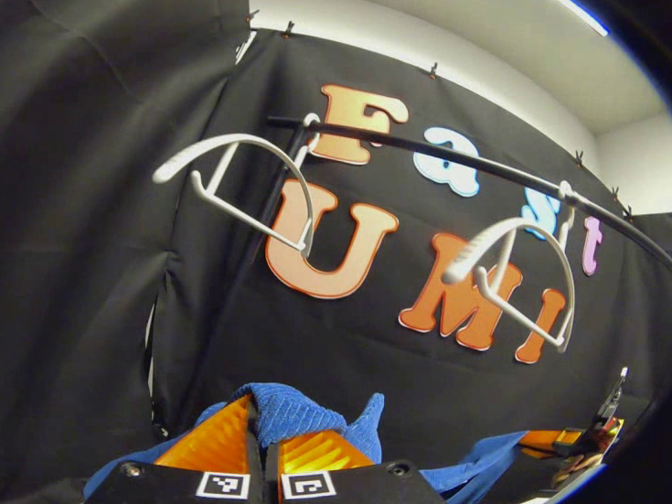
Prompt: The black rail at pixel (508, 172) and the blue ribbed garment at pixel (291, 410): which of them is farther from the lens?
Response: the black rail

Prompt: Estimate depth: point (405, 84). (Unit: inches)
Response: 34.2 inches

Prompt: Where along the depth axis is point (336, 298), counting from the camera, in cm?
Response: 76.3 centimeters

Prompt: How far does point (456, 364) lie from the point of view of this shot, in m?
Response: 0.793 meters

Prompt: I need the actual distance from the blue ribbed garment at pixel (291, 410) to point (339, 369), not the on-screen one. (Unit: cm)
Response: 73.9 centimeters

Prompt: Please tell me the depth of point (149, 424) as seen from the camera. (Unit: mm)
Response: 648 millimeters

